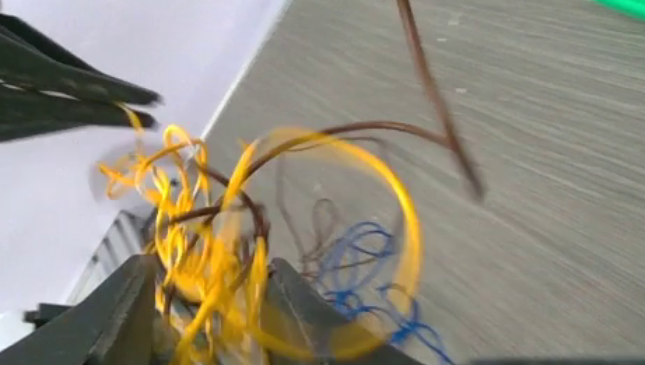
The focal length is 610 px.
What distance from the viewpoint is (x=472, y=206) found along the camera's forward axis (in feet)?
1.320

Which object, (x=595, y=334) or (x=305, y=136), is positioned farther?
(x=305, y=136)

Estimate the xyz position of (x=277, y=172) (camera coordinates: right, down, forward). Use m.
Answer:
(-0.043, -0.009, 0.561)

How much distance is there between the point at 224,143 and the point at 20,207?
0.279m

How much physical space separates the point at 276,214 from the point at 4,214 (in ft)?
1.243

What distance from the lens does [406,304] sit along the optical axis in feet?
1.332

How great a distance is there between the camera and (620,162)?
350mm

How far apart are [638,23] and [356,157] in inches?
8.05

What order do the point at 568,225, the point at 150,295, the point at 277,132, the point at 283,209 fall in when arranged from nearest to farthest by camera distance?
the point at 150,295 < the point at 568,225 < the point at 283,209 < the point at 277,132

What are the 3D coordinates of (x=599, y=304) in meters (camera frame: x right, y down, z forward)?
(0.136, 0.061, 0.327)

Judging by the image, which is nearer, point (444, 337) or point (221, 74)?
point (444, 337)

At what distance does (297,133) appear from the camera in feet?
1.856

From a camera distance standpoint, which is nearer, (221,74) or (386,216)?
(386,216)

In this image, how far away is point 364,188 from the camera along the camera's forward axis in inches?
18.70

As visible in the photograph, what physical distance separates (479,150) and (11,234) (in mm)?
572

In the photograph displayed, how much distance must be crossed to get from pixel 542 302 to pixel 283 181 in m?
0.265

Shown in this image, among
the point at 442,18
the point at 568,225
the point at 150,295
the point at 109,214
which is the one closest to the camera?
the point at 150,295

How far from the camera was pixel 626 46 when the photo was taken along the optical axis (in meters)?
0.375

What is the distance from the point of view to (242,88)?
0.671 metres

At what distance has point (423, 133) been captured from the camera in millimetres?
456

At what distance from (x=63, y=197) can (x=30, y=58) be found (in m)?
0.583

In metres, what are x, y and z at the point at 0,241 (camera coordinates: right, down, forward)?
(-0.401, 0.073, 0.700)

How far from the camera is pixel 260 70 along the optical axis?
66.1 centimetres
